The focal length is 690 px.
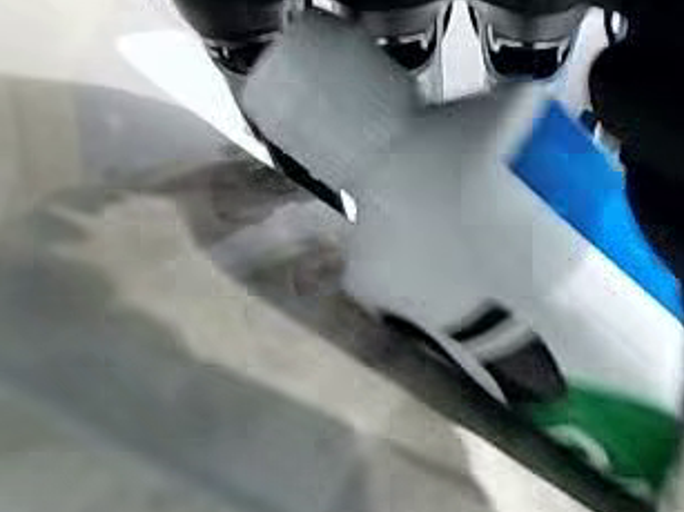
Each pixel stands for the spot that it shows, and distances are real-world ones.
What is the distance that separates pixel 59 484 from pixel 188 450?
0.68 inches

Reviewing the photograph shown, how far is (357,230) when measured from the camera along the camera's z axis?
5.13 inches

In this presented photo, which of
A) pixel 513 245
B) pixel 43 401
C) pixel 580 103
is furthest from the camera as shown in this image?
pixel 580 103

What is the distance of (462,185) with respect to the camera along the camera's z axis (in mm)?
121

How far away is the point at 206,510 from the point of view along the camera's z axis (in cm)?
9.7

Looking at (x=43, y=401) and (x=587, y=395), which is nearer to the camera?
(x=43, y=401)

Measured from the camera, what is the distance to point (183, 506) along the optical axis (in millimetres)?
96

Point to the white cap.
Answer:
(395, 208)

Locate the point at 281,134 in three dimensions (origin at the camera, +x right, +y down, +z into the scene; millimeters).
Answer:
(-10, -21, 131)

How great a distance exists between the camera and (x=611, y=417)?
124 millimetres

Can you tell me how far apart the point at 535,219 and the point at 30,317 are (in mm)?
78

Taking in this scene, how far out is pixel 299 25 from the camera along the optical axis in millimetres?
123

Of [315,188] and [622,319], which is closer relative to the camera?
[622,319]

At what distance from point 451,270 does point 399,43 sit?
0.043m

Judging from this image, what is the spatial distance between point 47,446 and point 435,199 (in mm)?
68

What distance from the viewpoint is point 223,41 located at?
128 millimetres

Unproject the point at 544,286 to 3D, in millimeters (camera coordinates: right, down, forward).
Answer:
(35, 5, 119)

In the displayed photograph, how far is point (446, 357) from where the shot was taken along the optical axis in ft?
0.465
